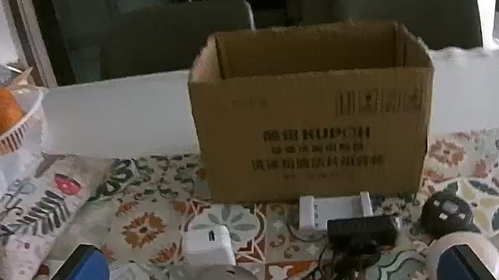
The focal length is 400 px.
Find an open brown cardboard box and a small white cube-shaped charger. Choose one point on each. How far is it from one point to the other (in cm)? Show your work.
Open brown cardboard box: at (313, 109), depth ≈ 36.3 cm
Small white cube-shaped charger: at (211, 245), depth ≈ 33.9 cm
Gap across the image ≈ 15.1 cm
Depth gap = 36.3 - 33.9 = 2.4 cm
Total distance = √(gap across the image² + depth gap²) = √(15.1² + 2.4²) = 15.3 cm
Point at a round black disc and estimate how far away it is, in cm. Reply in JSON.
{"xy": [447, 213], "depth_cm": 35.7}
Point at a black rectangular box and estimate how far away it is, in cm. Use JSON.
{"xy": [362, 229], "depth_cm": 35.5}
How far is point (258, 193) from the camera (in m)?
0.43
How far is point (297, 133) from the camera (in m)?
0.38
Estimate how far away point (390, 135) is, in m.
0.37
